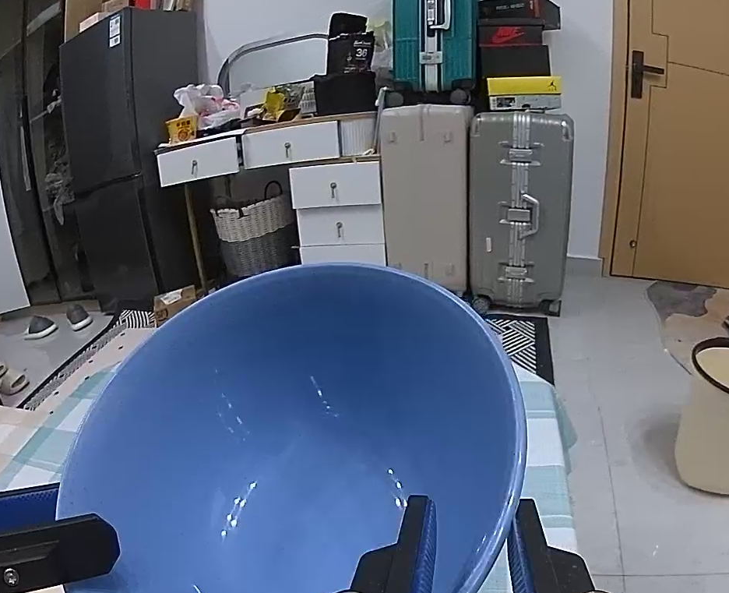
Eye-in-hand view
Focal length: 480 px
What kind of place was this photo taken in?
A room in a home
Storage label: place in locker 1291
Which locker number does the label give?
Locker 1291
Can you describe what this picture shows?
A shiny blue bowl is close to the camera between dark gripper jaws, above a checked cloth, with a desk, suitcases, a dark fridge and a wooden door behind it.
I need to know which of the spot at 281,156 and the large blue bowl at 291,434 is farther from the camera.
the spot at 281,156
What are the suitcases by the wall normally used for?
They are used to carry clothes and belongings when travelling.
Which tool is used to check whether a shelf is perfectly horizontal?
A spirit level
